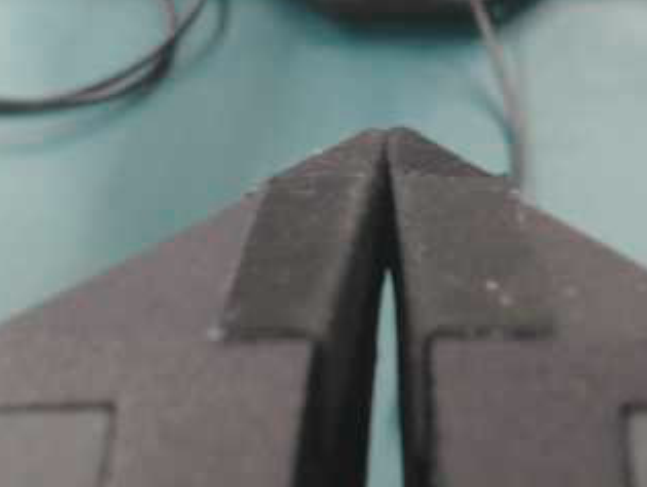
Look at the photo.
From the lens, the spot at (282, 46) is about seventy-seven centimetres away.
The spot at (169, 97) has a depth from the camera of seventy-two centimetres.
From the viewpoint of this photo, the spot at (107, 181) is sixty-six centimetres away.
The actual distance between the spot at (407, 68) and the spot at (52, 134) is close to twenty centimetres.
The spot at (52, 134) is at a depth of seventy centimetres.
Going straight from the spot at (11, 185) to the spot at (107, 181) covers five centimetres.
